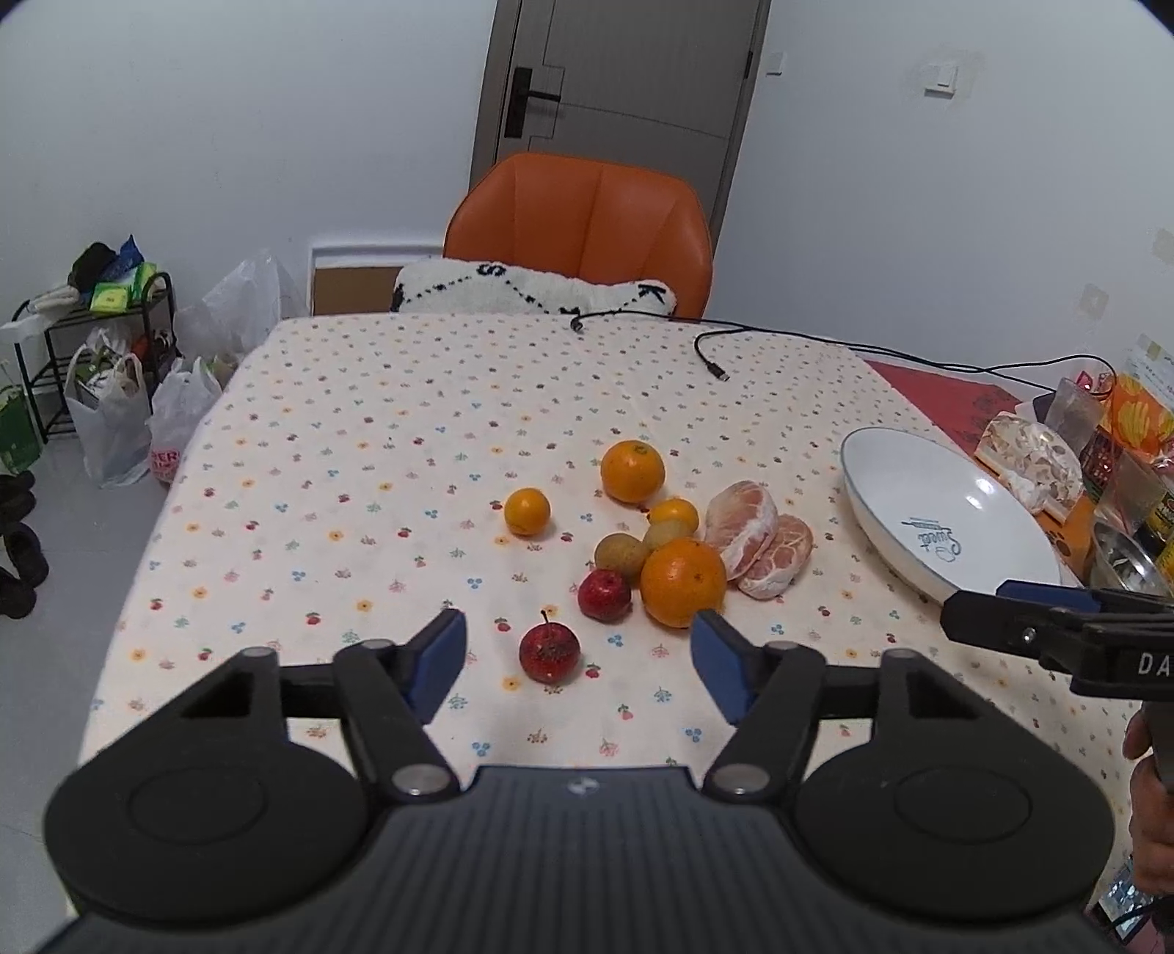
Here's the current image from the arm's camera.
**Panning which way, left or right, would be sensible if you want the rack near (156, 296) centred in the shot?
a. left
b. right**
a. left

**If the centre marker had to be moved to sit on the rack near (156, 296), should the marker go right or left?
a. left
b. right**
a. left

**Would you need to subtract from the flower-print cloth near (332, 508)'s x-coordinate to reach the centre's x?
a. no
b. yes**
a. no

